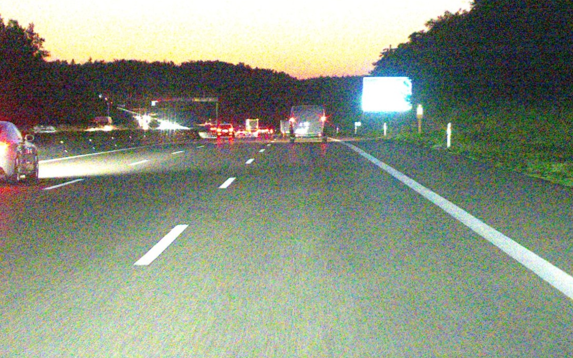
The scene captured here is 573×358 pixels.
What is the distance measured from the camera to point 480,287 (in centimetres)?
1570

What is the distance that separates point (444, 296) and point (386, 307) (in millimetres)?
1046

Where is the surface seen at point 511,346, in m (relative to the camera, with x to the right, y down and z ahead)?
(1.48, 1.09, 11.80)

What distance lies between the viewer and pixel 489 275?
1675 cm

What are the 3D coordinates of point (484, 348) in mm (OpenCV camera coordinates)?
(1281, 1089, 11655)

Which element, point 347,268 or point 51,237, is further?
point 51,237

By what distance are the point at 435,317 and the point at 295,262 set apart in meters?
4.83

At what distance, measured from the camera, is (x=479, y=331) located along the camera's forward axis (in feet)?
41.0

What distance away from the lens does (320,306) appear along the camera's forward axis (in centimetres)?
1403

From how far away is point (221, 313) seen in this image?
13.6m

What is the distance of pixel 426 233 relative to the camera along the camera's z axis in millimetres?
22202

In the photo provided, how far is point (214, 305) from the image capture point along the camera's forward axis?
14.1 meters

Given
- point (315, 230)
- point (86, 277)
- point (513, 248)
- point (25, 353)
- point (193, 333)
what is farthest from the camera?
point (315, 230)

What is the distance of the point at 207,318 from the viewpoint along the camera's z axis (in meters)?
13.3

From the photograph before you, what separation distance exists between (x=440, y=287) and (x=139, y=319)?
344 cm

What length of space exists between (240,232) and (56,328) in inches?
398

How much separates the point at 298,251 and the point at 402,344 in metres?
7.60

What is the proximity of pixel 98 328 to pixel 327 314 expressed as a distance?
186 centimetres

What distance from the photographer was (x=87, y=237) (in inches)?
851

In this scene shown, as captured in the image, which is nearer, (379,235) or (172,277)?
(172,277)

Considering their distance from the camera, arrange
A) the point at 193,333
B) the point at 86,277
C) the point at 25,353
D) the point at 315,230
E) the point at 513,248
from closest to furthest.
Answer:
the point at 25,353
the point at 193,333
the point at 86,277
the point at 513,248
the point at 315,230

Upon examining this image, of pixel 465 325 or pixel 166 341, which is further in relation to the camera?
pixel 465 325

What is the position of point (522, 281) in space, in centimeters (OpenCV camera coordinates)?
(213, 92, 1624)
